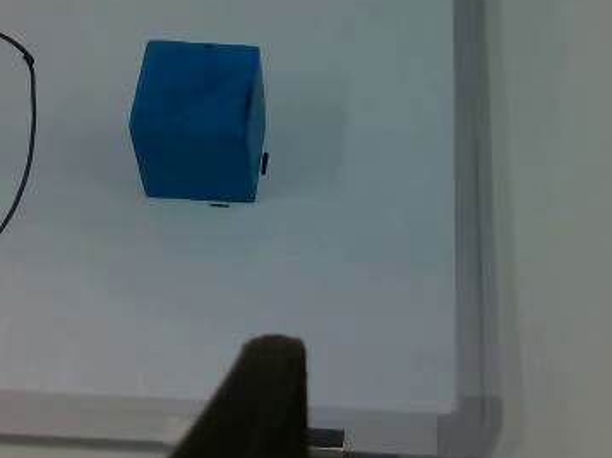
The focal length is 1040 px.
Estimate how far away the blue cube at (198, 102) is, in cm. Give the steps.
Actual size: about 6.9 cm
Endpoints: (198, 43), (198, 201)
Apparent size = 201 - 43 = 158 px
Depth = focal length * actual size / apparent size = 1040 * 6.9 / 158 = 45.4 cm
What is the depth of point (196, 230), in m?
0.452
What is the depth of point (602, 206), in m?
0.465
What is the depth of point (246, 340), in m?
0.419
